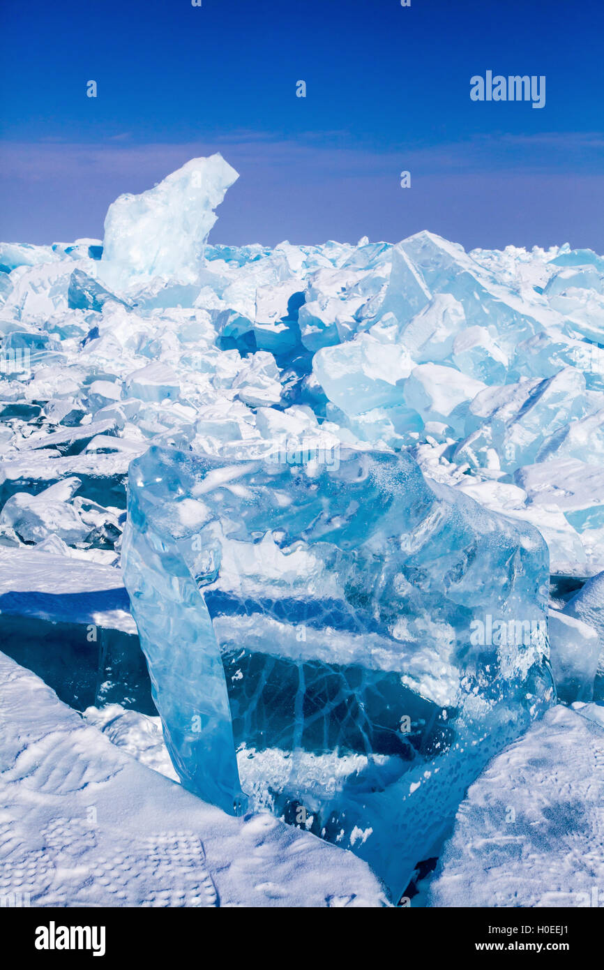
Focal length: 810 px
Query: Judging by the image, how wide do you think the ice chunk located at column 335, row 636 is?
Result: 950 mm
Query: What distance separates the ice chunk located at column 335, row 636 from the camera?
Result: 1763 mm
